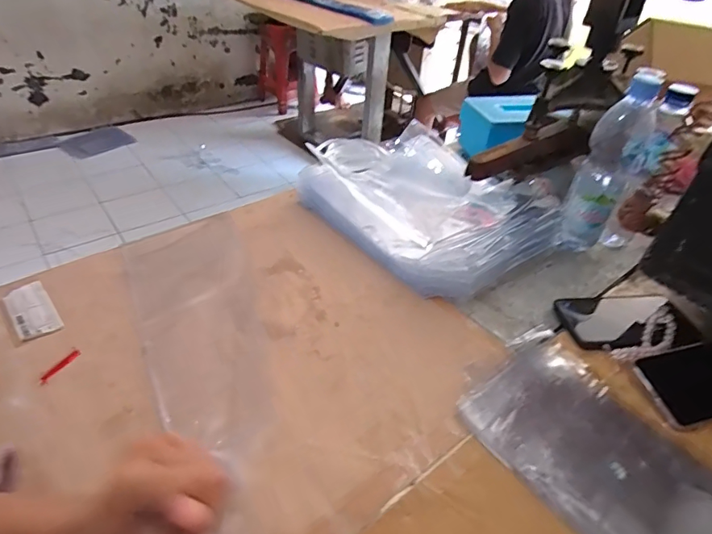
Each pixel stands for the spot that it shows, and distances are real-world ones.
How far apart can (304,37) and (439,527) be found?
2.424 metres

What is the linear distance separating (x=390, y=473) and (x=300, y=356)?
150 mm

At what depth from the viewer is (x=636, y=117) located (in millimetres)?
563

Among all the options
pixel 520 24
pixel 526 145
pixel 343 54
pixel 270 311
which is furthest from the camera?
pixel 343 54

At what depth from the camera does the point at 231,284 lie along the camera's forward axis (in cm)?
54.2

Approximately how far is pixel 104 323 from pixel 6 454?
0.163 meters

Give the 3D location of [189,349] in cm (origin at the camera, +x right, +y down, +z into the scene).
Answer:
(-17.3, 8.6, 47.6)

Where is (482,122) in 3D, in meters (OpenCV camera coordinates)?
(0.230, -0.263, 0.824)

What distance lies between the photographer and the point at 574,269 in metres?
0.639

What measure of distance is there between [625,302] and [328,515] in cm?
63.9

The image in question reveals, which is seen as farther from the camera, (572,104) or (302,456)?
(572,104)

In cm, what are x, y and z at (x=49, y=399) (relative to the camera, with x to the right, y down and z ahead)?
(-28.6, 12.4, 42.9)

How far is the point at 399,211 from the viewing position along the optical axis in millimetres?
815

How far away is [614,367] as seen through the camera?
497 millimetres

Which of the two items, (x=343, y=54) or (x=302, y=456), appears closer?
(x=302, y=456)

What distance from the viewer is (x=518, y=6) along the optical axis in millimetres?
1711

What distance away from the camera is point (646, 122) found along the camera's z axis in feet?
1.855

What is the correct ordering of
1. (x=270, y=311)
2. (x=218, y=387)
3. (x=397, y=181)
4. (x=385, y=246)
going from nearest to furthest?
(x=218, y=387) < (x=270, y=311) < (x=385, y=246) < (x=397, y=181)

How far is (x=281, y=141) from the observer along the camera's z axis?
9.224ft

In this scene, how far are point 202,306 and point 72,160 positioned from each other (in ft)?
8.025

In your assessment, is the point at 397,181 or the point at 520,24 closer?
the point at 397,181

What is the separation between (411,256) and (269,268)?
181 millimetres

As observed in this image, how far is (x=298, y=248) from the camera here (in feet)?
2.057
